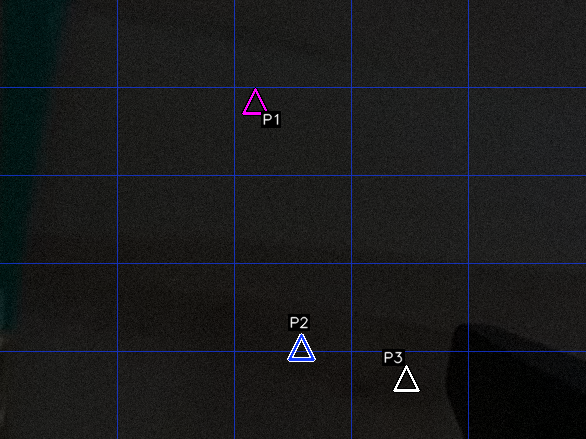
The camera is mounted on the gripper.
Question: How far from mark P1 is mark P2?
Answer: 0.048 m

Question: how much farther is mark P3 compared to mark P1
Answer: 0.022 m

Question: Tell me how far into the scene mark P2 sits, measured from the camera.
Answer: 0.154 m

